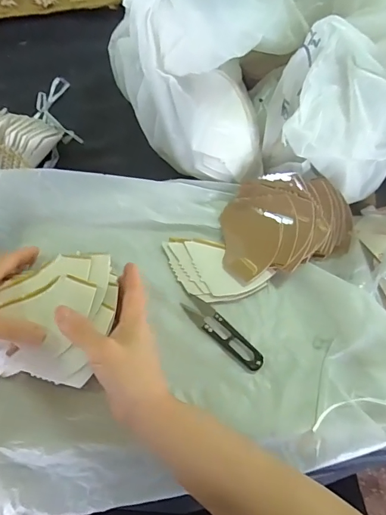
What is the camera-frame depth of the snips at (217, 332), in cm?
41.2
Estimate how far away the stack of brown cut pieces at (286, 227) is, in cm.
45.6
